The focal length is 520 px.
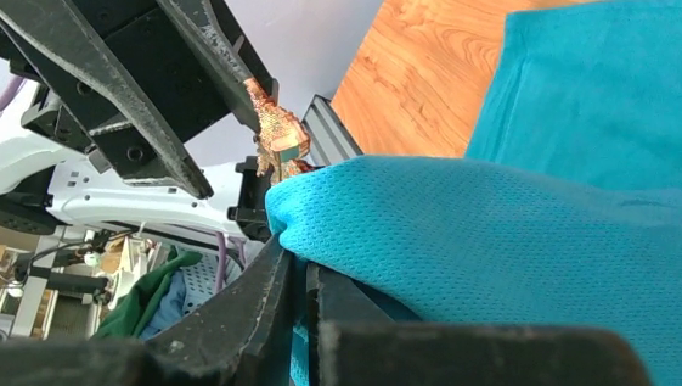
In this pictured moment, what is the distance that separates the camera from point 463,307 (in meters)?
0.114

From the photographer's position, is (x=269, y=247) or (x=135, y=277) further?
(x=135, y=277)

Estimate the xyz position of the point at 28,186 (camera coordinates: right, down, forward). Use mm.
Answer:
(-299, -6, 486)

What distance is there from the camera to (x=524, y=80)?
431mm

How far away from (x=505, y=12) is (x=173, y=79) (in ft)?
1.220

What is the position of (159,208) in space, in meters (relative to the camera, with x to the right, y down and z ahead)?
(-0.176, 0.015, 0.501)

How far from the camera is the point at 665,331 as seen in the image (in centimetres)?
13.6

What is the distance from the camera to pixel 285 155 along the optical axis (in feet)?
0.497

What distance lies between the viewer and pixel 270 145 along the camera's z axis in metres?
0.152

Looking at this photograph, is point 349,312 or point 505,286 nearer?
point 349,312

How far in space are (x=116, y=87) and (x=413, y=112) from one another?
440 millimetres

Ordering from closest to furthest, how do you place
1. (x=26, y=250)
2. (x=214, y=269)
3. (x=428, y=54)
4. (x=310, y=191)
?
1. (x=310, y=191)
2. (x=428, y=54)
3. (x=26, y=250)
4. (x=214, y=269)

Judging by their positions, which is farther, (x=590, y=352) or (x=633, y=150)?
(x=633, y=150)

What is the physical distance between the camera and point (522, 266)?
0.130m

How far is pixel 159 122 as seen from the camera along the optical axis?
0.146m

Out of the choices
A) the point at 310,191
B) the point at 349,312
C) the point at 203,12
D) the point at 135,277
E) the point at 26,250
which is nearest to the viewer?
the point at 349,312

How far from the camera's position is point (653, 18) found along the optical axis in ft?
1.128

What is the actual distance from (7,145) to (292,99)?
0.468 meters

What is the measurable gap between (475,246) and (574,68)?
0.316 meters

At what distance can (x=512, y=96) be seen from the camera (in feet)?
1.436

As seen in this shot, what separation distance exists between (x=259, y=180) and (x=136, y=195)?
11.9cm

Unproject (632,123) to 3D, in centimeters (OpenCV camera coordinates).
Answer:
(18.6, -4.4, 33.6)

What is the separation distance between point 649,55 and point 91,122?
334 millimetres
